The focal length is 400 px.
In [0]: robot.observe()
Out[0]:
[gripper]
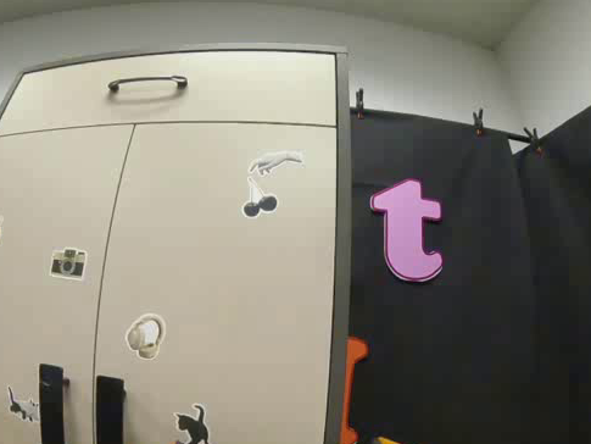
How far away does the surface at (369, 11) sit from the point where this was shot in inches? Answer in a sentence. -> Relative to the camera, the surface at (369, 11) sits at a depth of 79 inches.
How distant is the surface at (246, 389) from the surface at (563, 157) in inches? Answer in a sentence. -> Measured in 3D, the distance from the surface at (563, 157) to the surface at (246, 389) is 44 inches.
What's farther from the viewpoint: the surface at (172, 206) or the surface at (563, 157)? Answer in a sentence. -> As for the surface at (172, 206) and the surface at (563, 157), the farther away is the surface at (563, 157).
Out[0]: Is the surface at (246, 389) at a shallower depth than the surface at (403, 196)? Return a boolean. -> true
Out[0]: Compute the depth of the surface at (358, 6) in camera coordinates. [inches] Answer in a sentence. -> The surface at (358, 6) has a depth from the camera of 78 inches.
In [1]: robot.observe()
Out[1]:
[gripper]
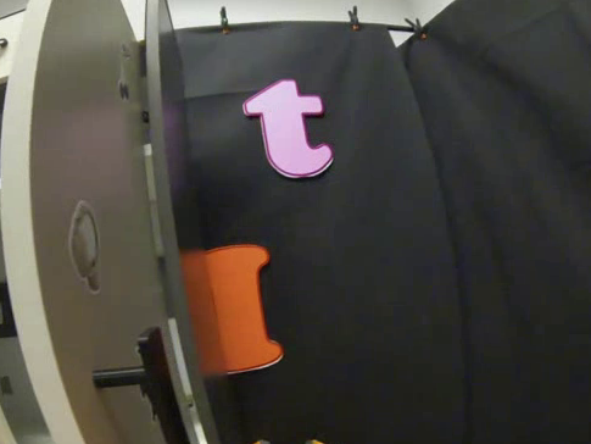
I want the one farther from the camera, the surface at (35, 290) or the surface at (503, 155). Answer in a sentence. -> Between the surface at (35, 290) and the surface at (503, 155), the more distant from the lens is the surface at (503, 155).
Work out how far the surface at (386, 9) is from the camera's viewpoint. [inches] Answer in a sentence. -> The depth at the surface at (386, 9) is 65 inches.
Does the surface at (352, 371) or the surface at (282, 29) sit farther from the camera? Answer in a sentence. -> From the camera's viewpoint, the farther of the surface at (352, 371) and the surface at (282, 29) is the surface at (282, 29).
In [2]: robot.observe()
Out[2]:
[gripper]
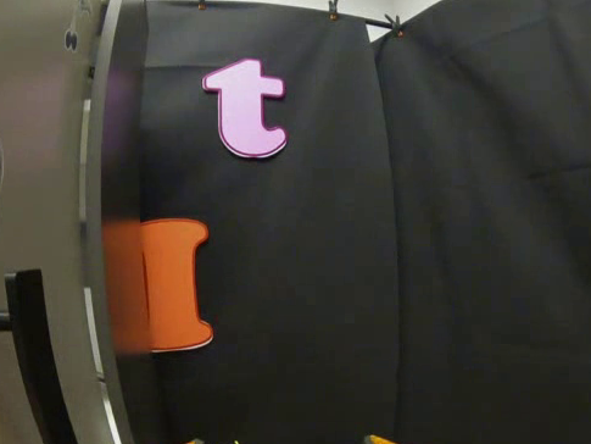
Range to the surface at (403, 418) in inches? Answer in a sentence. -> The distance from the camera to the surface at (403, 418) is 36 inches.
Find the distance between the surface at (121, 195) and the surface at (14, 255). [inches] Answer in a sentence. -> Taking depth into account, the surface at (121, 195) and the surface at (14, 255) are 12 inches apart.
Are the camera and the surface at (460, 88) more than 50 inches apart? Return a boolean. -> false
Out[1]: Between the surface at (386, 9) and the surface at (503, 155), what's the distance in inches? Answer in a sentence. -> The 3D distance between the surface at (386, 9) and the surface at (503, 155) comes to 52 inches.
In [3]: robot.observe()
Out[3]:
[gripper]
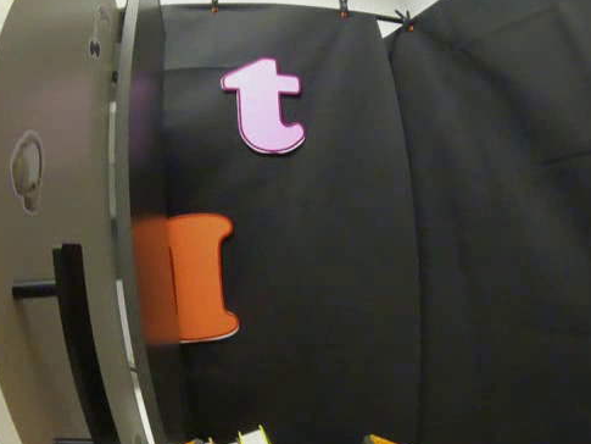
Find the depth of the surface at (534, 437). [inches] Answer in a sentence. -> The surface at (534, 437) has a depth from the camera of 24 inches.
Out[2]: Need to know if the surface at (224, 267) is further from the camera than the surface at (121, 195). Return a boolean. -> true
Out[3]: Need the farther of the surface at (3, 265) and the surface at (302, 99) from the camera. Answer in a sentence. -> Depth comparison of the surface at (3, 265) and the surface at (302, 99): the farther is the surface at (302, 99).
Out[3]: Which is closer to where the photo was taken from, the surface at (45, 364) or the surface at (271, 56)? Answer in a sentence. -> When the surface at (45, 364) and the surface at (271, 56) are compared by distance to the camera, the closer is the surface at (45, 364).
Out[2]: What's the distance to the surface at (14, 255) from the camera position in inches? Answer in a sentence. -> The surface at (14, 255) is at a depth of 7 inches.
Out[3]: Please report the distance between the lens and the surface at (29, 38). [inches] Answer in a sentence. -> The distance between the lens and the surface at (29, 38) is 7 inches.
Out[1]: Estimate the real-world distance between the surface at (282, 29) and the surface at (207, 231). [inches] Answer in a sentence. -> In the real scene, the surface at (282, 29) and the surface at (207, 231) are separated by 28 inches, point to point.
